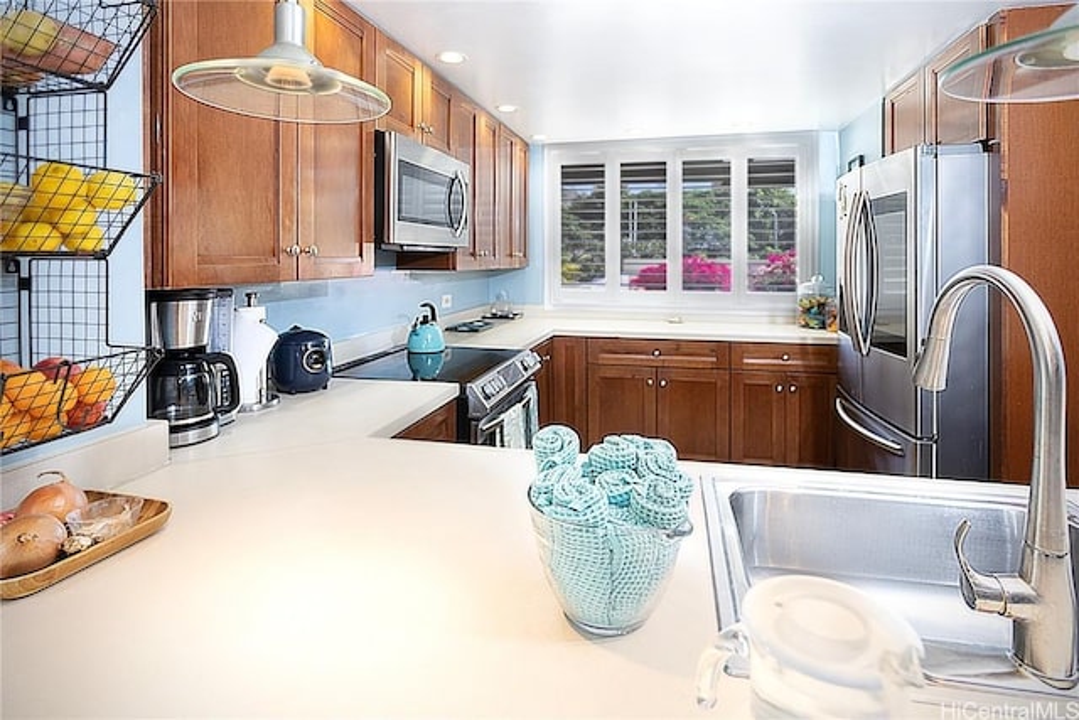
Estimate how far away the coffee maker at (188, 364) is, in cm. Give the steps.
Edge pixels: (190, 288), (192, 445)
Real size ≈ 36.6 cm
Size in the image = √((192 − 190)² + (445 − 288)²) = 157 px
Focal length ≈ 700 px
Distance = focal length × real size / size in the image = 700 × 36.6 / 157 = 163.2 cm
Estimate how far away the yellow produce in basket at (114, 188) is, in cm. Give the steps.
Edge pixels: (86, 189), (137, 189)
Real size ≈ 8.3 cm
Size in the image = 137 − 86 = 51 px
Distance = focal length × real size / size in the image = 700 × 8.3 / 51 = 113.9 cm
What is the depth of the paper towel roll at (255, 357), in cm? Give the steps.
Edge pixels: (254, 306), (254, 410)
Real size ≈ 29.4 cm
Size in the image = 410 − 306 = 104 px
Distance = focal length × real size / size in the image = 700 × 29.4 / 104 = 197.9 cm
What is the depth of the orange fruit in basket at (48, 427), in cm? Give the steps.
Edge pixels: (28, 434), (64, 425)
Real size ≈ 5.6 cm
Size in the image = √((64 − 28)² + (434 − 425)²) = 37 px
Distance = focal length × real size / size in the image = 700 × 5.6 / 37 = 105.9 cm
